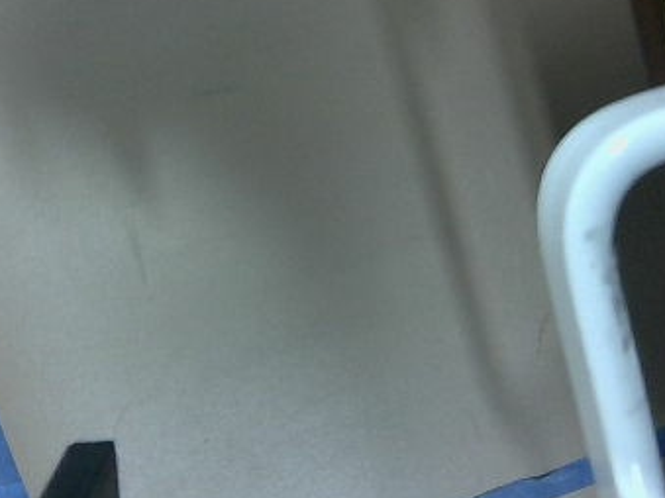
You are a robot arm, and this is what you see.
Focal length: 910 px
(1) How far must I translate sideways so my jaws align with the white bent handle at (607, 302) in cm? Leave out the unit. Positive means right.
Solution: 3.8
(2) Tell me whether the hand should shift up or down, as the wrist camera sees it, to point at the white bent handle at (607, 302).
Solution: up
